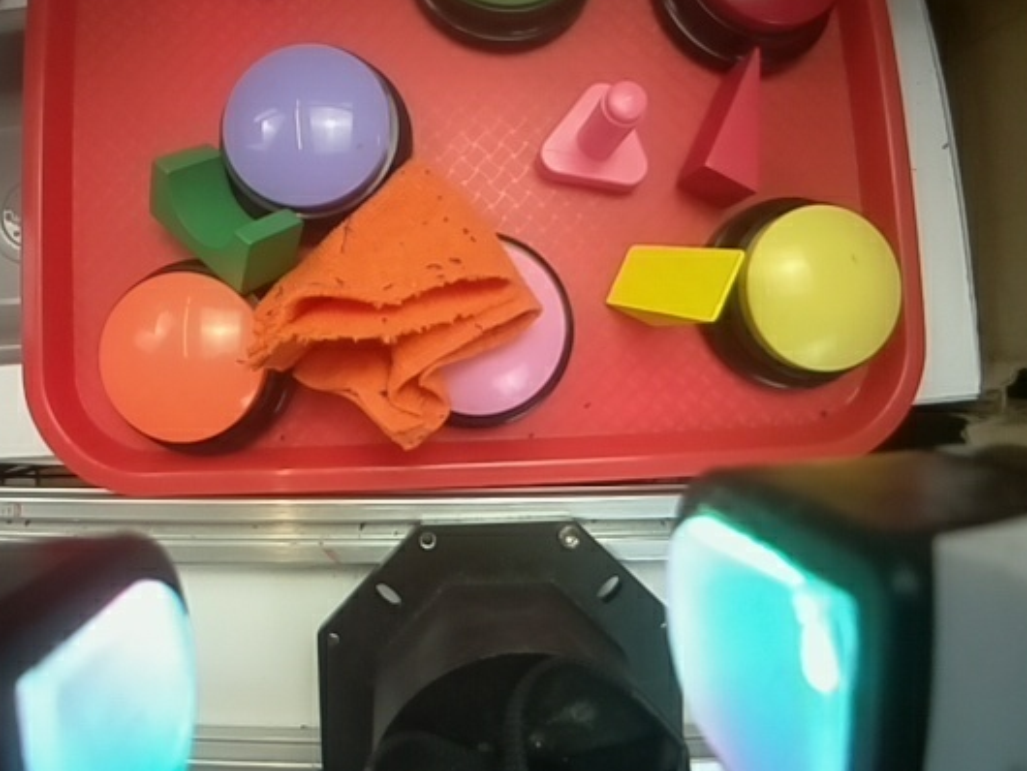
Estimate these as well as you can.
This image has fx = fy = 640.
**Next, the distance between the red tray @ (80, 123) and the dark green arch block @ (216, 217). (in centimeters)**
10.0 centimeters

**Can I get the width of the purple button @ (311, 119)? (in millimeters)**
75 millimeters

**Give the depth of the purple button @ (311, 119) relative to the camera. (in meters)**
0.261 meters

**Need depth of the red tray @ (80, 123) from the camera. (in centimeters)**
30.5 centimeters

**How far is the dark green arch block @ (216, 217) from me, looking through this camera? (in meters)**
0.276 meters

